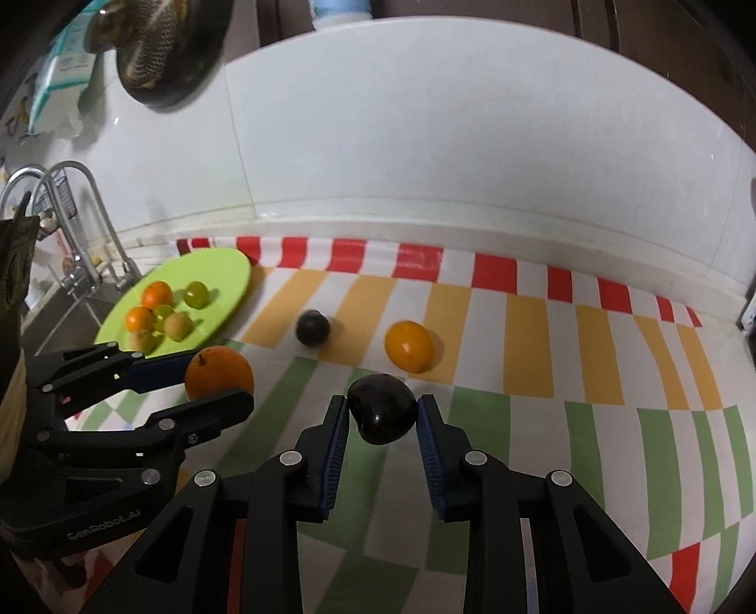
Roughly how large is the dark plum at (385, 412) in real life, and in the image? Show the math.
True span ≈ 2.9 cm
Endpoints: (370, 374), (397, 440)
Apparent span = √((397 − 370)² + (440 − 374)²) = 71 px
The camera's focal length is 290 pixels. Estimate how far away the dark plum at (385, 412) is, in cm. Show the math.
Depth = focal length × true span / apparent span = 290 × 2.9 / 71 = 11.8 cm
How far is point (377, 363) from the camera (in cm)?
20.1
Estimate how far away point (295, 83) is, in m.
0.196
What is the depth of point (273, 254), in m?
0.314
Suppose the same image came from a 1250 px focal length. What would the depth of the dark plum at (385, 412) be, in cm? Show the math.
Depth = focal length × true span / apparent span = 1250 × 2.9 / 71 = 51.1 cm
